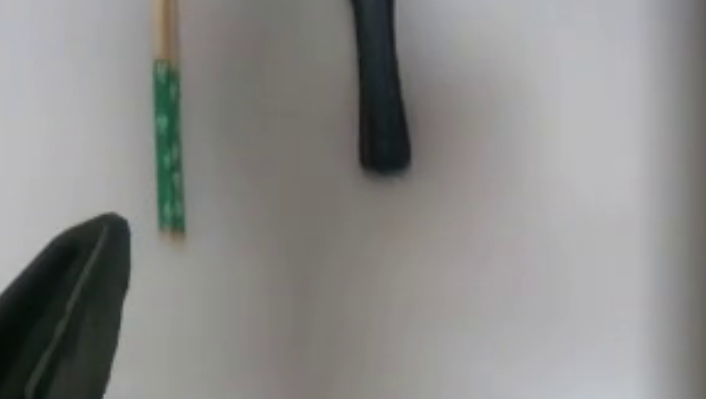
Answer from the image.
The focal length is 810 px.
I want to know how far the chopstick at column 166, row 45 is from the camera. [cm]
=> 36.0 cm
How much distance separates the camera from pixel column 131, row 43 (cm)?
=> 36.5 cm
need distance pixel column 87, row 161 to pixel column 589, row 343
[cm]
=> 23.1 cm
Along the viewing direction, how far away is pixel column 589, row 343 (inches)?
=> 13.0 in
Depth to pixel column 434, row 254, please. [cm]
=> 34.7 cm
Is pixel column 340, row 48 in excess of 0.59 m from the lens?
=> Nope
